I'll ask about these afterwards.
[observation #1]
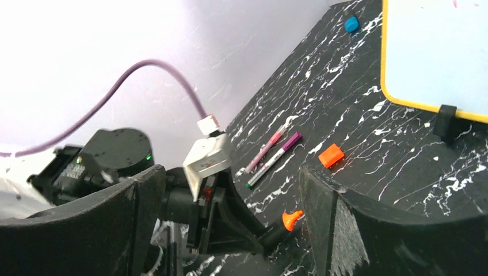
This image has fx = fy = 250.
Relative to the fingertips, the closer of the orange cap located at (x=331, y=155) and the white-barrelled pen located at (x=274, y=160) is the orange cap.
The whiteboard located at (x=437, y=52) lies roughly 9.8 inches from the fingertips.
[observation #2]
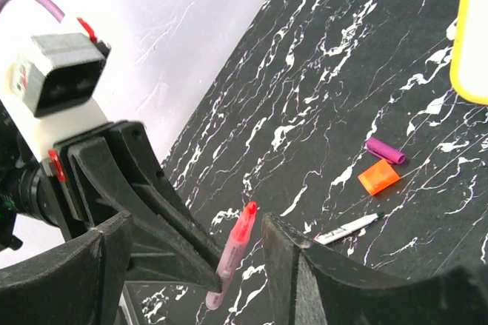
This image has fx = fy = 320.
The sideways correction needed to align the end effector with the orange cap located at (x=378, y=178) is 6.8 inches to the right.
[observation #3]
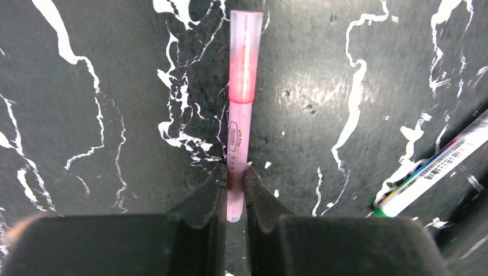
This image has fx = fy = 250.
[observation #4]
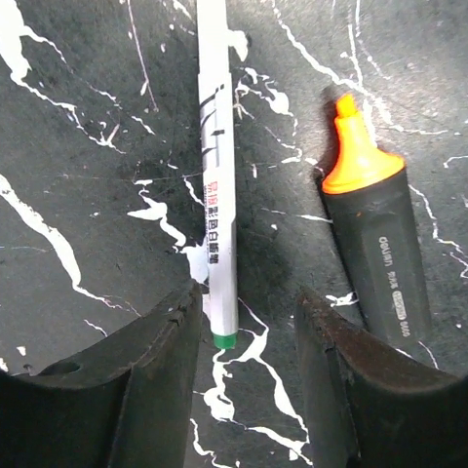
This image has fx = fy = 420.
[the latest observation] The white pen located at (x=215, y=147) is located 2.0 inches from the end effector's fingertips.
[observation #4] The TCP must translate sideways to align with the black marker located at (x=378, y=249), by 1.8 inches to the right.
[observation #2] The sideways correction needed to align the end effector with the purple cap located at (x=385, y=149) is 7.3 inches to the right.
